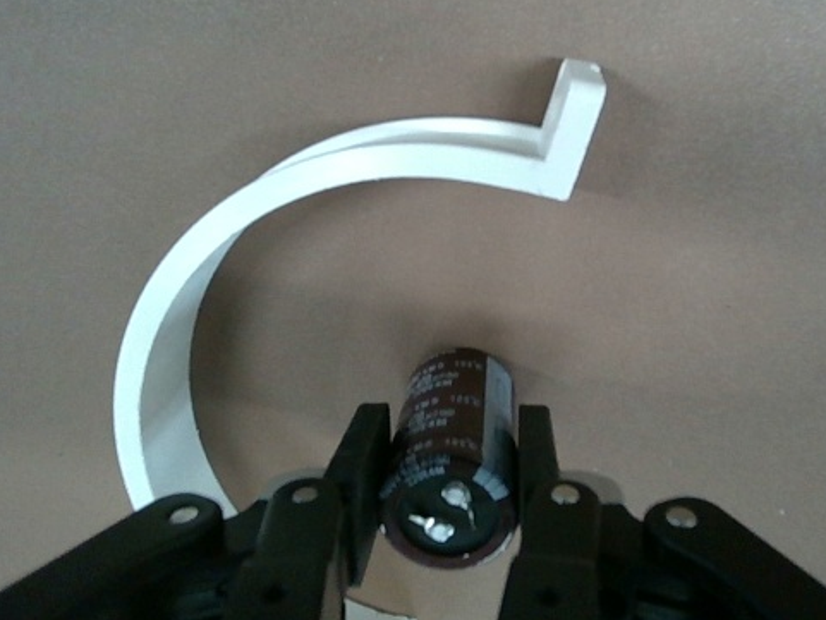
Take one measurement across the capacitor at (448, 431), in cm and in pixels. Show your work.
Physical span ≈ 5.0 cm
Endpoints: (448, 351), (448, 564)
Span in pixels = 564 - 351 = 213 px
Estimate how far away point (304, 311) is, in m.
0.17
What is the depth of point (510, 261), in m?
0.17
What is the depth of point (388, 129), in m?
0.15
